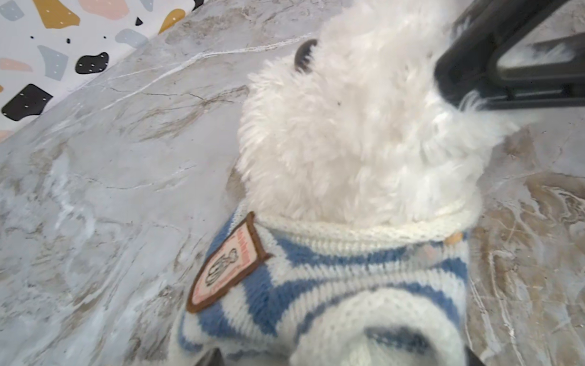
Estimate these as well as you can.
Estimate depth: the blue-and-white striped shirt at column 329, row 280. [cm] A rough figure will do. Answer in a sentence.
The distance from the camera to the blue-and-white striped shirt at column 329, row 280 is 9 cm.

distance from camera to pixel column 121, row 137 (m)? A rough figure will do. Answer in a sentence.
The depth of pixel column 121, row 137 is 0.41 m.

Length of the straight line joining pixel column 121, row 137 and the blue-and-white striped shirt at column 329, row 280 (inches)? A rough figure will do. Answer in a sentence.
The real-world distance between pixel column 121, row 137 and the blue-and-white striped shirt at column 329, row 280 is approximately 15 in.

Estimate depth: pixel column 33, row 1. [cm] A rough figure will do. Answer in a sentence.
The range from the camera to pixel column 33, row 1 is 47 cm.

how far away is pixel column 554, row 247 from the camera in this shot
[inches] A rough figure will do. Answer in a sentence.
In camera coordinates, pixel column 554, row 247 has a depth of 8 in.

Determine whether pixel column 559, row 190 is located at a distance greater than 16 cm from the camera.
yes

